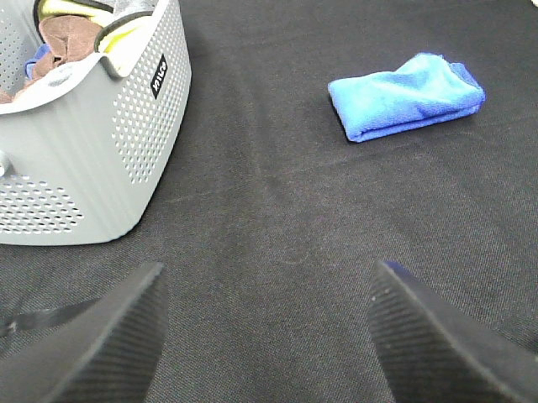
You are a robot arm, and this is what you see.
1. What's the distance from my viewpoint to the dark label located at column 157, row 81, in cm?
approximately 45.6 cm
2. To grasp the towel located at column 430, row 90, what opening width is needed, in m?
approximately 0.080 m
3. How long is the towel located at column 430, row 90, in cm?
approximately 17.0 cm
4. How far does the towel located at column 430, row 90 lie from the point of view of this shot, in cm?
approximately 50.3 cm
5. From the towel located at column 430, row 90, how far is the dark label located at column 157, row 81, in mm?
approximately 320 mm
